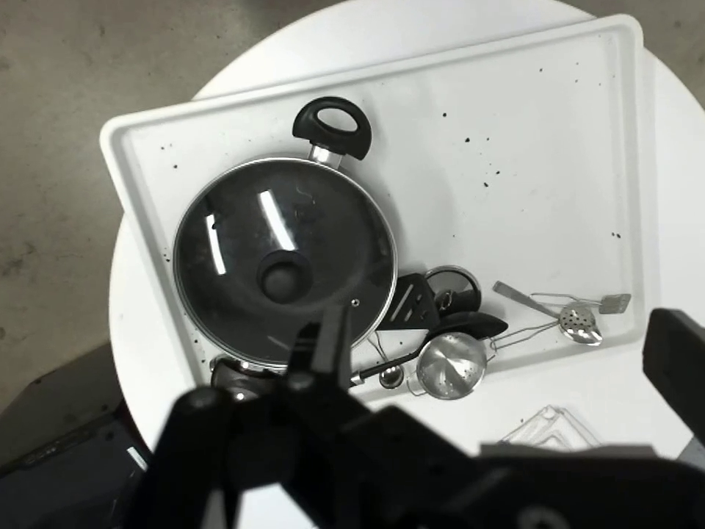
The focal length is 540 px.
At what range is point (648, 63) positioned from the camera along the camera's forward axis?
0.607m

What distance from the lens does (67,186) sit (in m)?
1.478

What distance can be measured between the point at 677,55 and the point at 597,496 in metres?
1.574

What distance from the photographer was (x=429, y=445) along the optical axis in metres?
0.088

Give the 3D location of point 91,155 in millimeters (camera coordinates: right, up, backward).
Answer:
(-671, 282, -1456)

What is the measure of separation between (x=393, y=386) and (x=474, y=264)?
19.9cm

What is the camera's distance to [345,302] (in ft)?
2.182

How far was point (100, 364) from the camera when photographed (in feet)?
4.710

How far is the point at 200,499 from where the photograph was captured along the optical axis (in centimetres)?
8.5

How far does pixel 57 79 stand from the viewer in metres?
1.402

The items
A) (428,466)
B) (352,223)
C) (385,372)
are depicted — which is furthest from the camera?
(385,372)

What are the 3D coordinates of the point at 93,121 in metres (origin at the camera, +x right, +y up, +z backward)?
(-0.655, 0.364, -1.432)

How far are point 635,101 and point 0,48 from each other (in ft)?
4.746

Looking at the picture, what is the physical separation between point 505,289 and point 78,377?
3.841 feet

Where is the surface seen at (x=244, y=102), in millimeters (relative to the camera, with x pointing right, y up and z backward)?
(-128, 194, -659)

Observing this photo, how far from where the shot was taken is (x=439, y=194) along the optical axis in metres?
0.694

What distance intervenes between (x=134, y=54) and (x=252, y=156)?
89.0cm

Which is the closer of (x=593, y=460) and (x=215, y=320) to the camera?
(x=593, y=460)

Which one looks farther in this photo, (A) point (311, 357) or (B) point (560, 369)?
(B) point (560, 369)

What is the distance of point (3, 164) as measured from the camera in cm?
146.1

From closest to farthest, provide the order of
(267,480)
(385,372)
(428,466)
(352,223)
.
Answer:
(428,466) → (267,480) → (352,223) → (385,372)

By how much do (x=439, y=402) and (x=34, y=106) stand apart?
127.9 centimetres

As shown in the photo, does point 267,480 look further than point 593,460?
Yes
